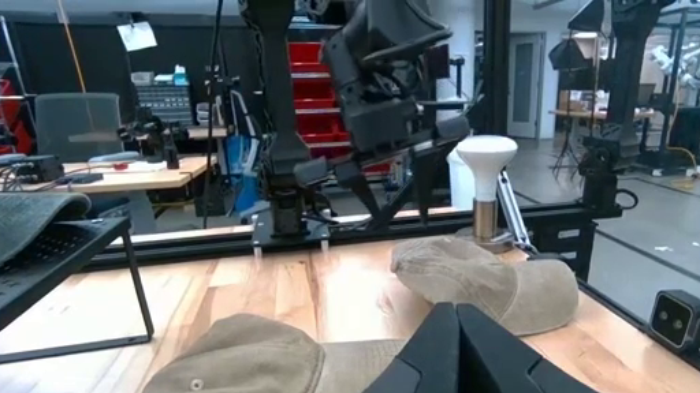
Q: Tell me the distance from the viewpoint to the cloth at (14, 213).
(A) 656mm
(B) 334mm
(C) 170mm
A: (B) 334mm
Q: I need the approach-axis distance from the fingertips to the tan hat at (525, 292).
(A) 564mm
(B) 206mm
(C) 341mm
A: (C) 341mm
Q: Figure out whether the tan hat at (525, 292) lies left or right of the hand.
(A) left
(B) right
A: (B) right
Q: Which way, and how far, should the hand shift sideways to be centered on the cloth at (14, 213)?
(A) left 319mm
(B) right 319mm
A: (A) left 319mm
